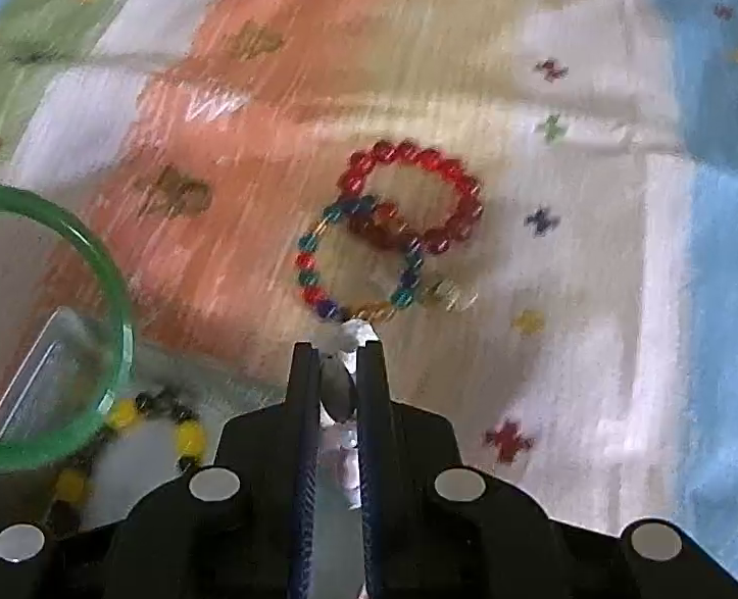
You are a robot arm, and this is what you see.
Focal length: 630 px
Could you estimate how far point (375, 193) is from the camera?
Depth: 31.8 cm.
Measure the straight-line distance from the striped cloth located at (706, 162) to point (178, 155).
It comes to 30.0 cm.
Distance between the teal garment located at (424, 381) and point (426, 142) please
I can't find the teal garment in this picture.
